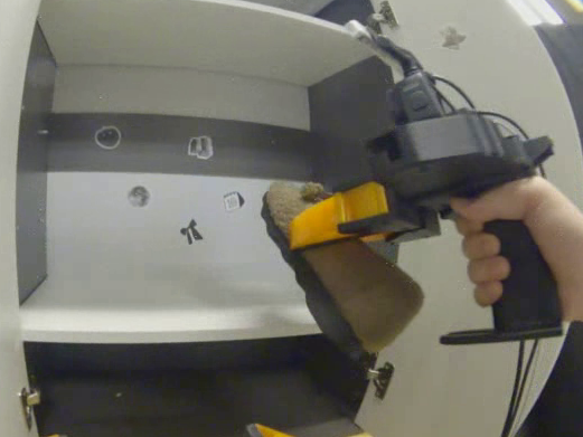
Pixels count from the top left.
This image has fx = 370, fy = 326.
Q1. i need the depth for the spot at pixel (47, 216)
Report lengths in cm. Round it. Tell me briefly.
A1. 44 centimetres from the camera.

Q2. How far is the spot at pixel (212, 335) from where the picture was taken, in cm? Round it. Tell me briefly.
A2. About 33 centimetres from the camera.

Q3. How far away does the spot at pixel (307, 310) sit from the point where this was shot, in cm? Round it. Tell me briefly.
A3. Its depth is about 45 centimetres.

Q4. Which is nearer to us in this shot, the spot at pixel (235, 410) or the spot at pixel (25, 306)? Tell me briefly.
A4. The spot at pixel (25, 306), it seems.

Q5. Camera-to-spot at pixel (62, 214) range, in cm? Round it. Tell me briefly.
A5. It's roughly 45 centimetres from the lens.

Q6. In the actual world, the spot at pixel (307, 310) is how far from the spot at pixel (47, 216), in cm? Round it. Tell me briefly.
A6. About 40 centimetres apart.

